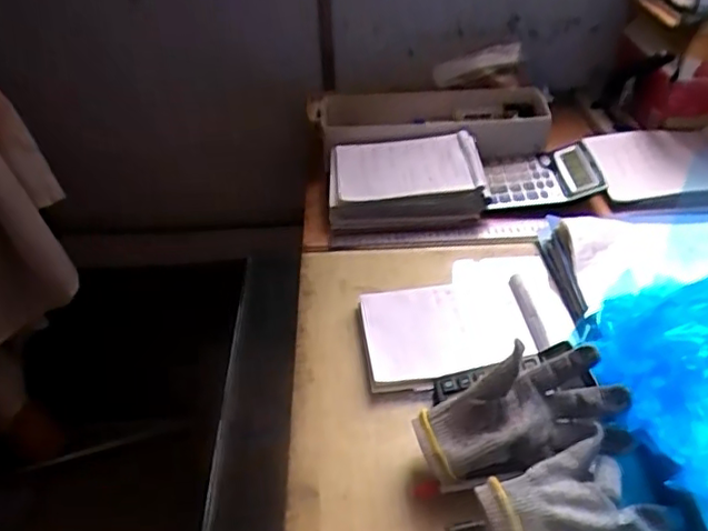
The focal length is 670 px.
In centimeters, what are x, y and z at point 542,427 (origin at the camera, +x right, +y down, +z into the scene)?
(16.4, 14.1, 58.4)

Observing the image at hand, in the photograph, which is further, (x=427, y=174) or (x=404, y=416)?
(x=427, y=174)

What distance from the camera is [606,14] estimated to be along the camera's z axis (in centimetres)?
131.7

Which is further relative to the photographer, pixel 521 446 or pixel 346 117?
pixel 346 117

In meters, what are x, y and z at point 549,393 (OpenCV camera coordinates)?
(0.177, 0.116, 0.608)

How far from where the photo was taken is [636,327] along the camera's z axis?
63.7 centimetres

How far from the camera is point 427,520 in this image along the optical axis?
0.579 meters

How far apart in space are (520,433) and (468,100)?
0.742m

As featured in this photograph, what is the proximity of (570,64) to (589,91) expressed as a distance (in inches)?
2.70

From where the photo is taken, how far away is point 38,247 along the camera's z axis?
1.128 metres

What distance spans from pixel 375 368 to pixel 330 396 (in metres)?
0.056

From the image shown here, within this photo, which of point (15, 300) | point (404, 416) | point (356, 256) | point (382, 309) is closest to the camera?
point (404, 416)

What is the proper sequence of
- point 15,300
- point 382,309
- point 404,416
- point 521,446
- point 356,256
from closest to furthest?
point 521,446 < point 404,416 < point 382,309 < point 356,256 < point 15,300

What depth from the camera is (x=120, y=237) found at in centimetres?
123.0

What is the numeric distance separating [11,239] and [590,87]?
1121 millimetres

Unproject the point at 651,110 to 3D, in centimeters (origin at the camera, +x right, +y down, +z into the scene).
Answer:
(49.8, -26.0, 113.2)

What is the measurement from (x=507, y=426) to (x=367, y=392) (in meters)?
0.163

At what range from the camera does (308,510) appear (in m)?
0.590

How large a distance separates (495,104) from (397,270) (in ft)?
1.596

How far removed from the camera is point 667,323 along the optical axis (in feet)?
2.045

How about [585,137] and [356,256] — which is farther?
[585,137]

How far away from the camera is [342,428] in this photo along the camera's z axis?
669 millimetres

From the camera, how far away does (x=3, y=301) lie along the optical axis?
1.145 m
